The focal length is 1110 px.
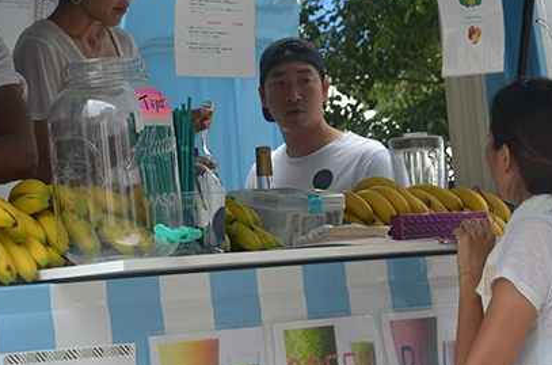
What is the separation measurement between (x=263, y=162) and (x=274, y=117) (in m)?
1.55

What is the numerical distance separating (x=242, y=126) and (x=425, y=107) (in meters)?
3.02

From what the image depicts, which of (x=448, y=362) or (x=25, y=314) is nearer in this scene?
(x=25, y=314)

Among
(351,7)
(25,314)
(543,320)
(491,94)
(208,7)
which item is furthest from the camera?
(351,7)

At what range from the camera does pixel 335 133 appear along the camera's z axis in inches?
181

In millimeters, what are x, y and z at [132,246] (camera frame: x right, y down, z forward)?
(-292, 130, 2253)

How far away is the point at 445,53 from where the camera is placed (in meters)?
3.23

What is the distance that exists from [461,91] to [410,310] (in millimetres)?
1272

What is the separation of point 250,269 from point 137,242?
10.6 inches

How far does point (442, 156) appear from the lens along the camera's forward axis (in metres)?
3.80

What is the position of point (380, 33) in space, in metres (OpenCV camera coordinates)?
(0.72, -1.03, 7.69)

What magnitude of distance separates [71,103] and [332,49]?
6.09 meters

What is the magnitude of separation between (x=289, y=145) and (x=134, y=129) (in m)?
2.36

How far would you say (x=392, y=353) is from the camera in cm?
261

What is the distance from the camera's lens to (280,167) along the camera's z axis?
465 cm

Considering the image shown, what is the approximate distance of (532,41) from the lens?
3571 millimetres

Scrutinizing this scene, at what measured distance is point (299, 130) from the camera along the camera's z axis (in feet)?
14.9

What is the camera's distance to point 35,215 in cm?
253

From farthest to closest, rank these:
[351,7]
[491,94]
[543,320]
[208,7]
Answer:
1. [351,7]
2. [491,94]
3. [208,7]
4. [543,320]

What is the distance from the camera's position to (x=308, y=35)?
28.4 ft

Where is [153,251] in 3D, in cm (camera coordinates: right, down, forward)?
(-25, 14, 226)

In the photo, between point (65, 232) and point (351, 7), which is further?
point (351, 7)
